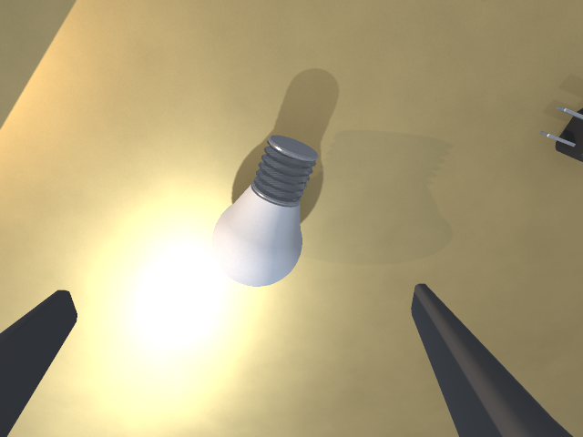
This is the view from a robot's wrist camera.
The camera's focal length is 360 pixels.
**Question:** Can you measure the spot at 110,353 to the bulb at 266,217?
**Answer:** 0.182 m

**Question:** Estimate depth: the bulb at 266,217.
**Answer:** 0.171 m

**Question:** Work out which of the spot at 110,353 and the spot at 527,2 is closer to the camera.
**Answer:** the spot at 527,2

**Question:** What distance separates the spot at 488,178 from the camera?
**Answer:** 0.204 m

